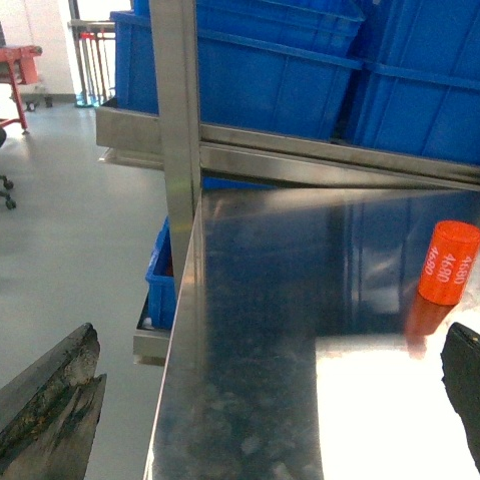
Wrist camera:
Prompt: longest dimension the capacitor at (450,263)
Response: 9.6 cm

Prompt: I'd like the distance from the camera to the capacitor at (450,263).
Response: 42.3 cm

